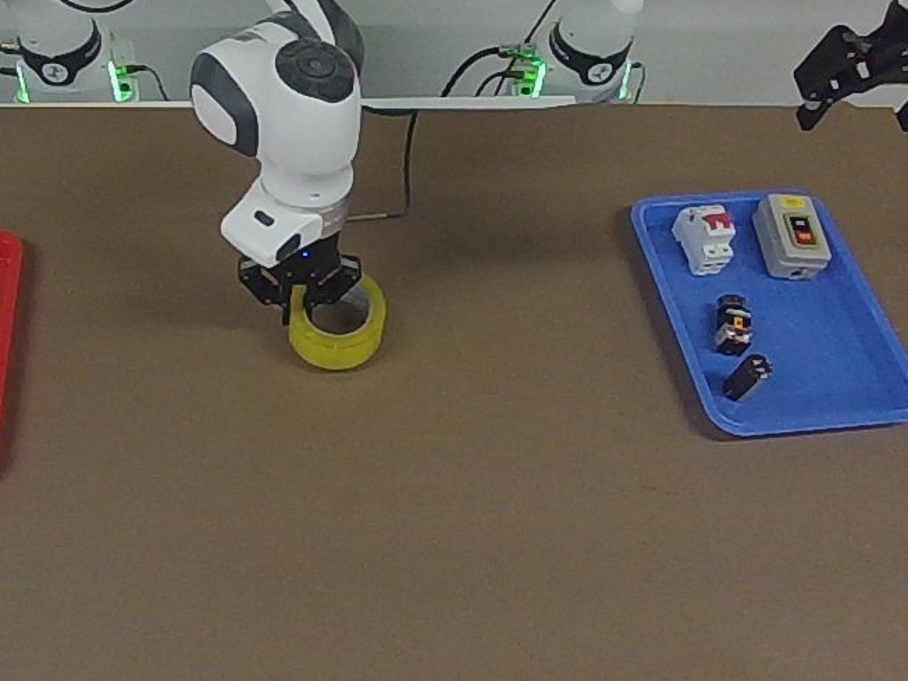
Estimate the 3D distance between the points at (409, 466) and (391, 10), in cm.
122.7
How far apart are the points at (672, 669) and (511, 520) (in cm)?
19.7
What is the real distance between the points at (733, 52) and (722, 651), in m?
1.58
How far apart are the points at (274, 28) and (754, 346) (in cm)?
66.8
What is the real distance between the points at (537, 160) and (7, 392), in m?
0.75
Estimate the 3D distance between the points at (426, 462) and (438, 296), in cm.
22.0
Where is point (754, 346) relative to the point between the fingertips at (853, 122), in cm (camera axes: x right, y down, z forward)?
3.8, 22.0, 25.3
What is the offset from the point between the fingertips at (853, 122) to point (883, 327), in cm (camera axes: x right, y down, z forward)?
19.8, 19.7, 26.4
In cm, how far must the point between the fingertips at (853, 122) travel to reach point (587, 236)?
39.5
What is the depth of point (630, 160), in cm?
118.7
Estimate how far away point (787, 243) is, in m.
1.05
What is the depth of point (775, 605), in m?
0.85
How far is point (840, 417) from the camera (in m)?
0.95
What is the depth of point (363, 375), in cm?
99.0
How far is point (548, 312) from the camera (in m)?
1.05
